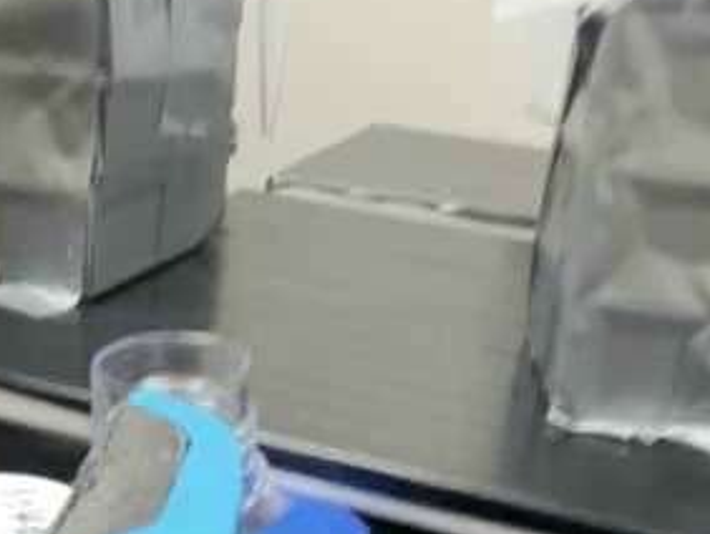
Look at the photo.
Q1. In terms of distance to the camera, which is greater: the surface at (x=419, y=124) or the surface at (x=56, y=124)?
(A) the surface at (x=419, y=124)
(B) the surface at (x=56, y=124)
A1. (A)

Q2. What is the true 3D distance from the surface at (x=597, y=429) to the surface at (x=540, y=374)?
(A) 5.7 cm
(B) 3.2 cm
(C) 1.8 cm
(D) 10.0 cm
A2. (B)

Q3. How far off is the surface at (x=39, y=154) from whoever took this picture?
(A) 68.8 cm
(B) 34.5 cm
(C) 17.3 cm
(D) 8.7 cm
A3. (B)

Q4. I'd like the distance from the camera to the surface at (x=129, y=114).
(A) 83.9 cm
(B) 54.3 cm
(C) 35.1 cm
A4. (C)

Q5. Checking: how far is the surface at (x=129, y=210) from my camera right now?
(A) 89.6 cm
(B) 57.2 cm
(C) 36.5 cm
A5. (C)

